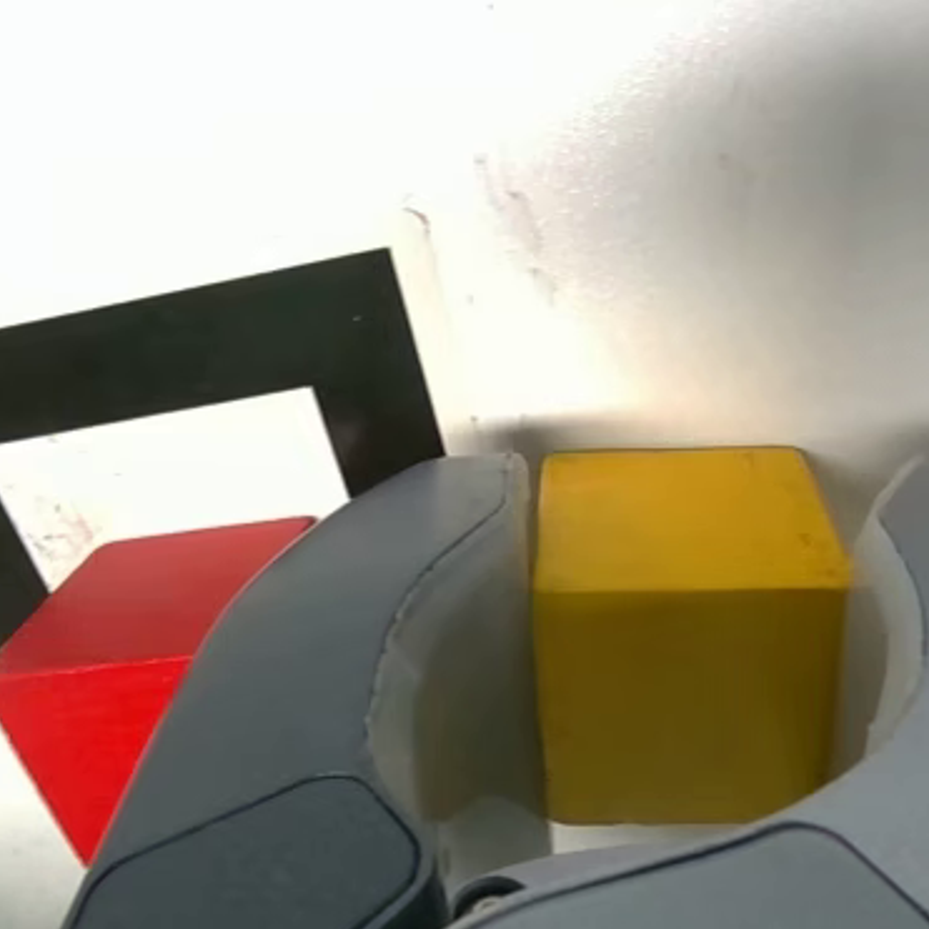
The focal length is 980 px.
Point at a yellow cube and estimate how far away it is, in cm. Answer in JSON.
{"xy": [692, 577], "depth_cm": 12.0}
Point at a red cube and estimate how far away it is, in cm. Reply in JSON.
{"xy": [78, 689], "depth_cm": 13.8}
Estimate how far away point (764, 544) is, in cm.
12.5
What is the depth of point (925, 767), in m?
0.067
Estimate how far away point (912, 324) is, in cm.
14.1
